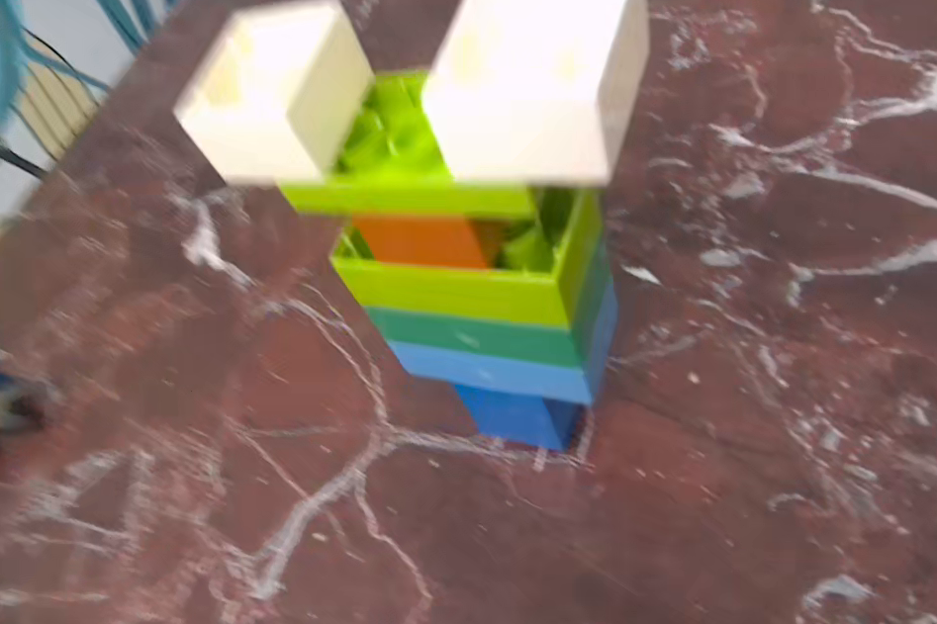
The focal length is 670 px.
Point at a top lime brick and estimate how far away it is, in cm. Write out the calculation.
Location: (386, 175)
Edge pixels: (408, 216), (412, 72)
Apparent size = √((412 - 408)² + (216 - 72)²) = 144 px
Actual size ≈ 3.3 cm
Depth = focal length · actual size / apparent size = 670 · 3.3 / 144 = 15.4 cm
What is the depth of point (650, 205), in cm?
27.1
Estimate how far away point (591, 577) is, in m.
0.218
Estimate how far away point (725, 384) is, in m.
0.227
